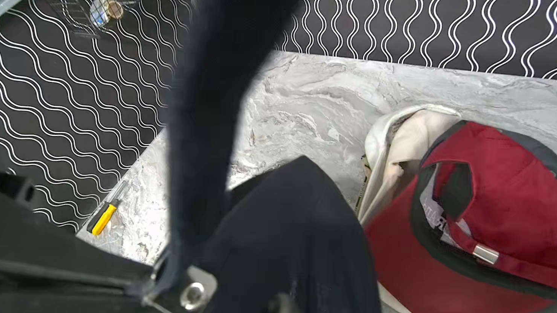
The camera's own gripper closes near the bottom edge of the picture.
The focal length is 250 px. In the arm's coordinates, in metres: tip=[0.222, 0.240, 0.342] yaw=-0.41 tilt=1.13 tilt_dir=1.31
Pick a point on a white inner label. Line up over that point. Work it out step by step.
White inner label: pixel (432, 215)
Spot straight below the gripper: (258, 310)
Offset right in the image ≈ 0.160 m
Offset up in the image ≈ 0.139 m
Image right, in the arm's axes = (cos(yaw), sin(yaw)) = (cos(-0.41), sin(-0.41)) = (0.917, -0.399)
Image up, in the arm's axes = (-sin(yaw), cos(yaw)) = (0.399, 0.917)
Move = offset right × image right + offset up × image up = 0.160 × (0.917, -0.399) + 0.139 × (0.399, 0.917) = (0.202, 0.064) m
New position = tip + move = (0.222, 0.240) + (0.202, 0.064) = (0.424, 0.304) m
Distance to move = √(0.202² + 0.064²) = 0.212 m
Lined up already (within 0.02 m)? 0.212 ≥ 0.02, so no
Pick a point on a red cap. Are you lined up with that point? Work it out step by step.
Red cap: pixel (514, 227)
Spot straight below the gripper: (258, 310)
Offset right in the image ≈ 0.240 m
Offset up in the image ≈ 0.115 m
Image right, in the arm's axes = (cos(yaw), sin(yaw)) = (cos(-0.41), sin(-0.41)) = (0.917, -0.399)
Image up, in the arm's axes = (-sin(yaw), cos(yaw)) = (0.399, 0.917)
Move = offset right × image right + offset up × image up = 0.240 × (0.917, -0.399) + 0.115 × (0.399, 0.917) = (0.266, 0.010) m
New position = tip + move = (0.222, 0.240) + (0.266, 0.010) = (0.488, 0.250) m
Distance to move = √(0.266² + 0.010²) = 0.266 m
Lined up (within 0.02 m)? 0.266 ≥ 0.02, so no
